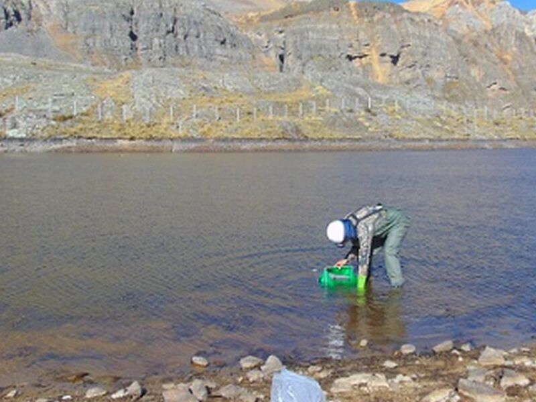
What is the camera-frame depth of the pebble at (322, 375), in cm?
881.2
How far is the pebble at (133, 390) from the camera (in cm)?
815.6
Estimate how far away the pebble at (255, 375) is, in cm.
875.0
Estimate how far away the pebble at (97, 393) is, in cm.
826.6
